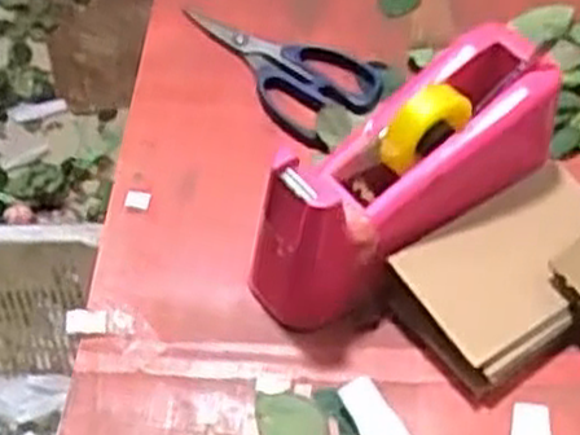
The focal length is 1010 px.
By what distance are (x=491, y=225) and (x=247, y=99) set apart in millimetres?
204

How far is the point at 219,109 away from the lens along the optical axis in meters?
0.70

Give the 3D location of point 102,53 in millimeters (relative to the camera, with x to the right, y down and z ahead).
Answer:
(-343, -300, 1844)

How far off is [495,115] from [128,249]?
24.0 centimetres

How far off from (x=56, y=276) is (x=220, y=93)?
0.57 m

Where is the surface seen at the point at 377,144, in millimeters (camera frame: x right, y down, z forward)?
(50, -42, 581)

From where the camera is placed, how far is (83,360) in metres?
0.59

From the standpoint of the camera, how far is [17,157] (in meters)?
1.69

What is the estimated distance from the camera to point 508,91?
0.58m

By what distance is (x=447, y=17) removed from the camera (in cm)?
77.7

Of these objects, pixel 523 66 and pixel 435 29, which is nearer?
pixel 523 66

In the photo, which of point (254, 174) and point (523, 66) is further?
point (254, 174)

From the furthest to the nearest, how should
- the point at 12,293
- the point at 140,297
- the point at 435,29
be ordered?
the point at 12,293, the point at 435,29, the point at 140,297

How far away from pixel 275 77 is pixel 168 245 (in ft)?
0.51

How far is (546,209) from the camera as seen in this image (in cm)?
61.1

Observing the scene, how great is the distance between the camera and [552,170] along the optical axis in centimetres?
62.6

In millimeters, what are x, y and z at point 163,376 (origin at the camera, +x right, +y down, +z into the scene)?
(-73, 92, 583)

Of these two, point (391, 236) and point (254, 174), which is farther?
point (254, 174)

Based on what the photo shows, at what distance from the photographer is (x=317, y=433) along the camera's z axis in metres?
0.56

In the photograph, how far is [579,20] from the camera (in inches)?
29.24

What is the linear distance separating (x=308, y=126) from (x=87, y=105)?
3.649 ft

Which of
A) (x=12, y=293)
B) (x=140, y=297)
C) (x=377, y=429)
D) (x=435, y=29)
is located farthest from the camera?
(x=12, y=293)

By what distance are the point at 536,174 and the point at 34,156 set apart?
121.4 cm
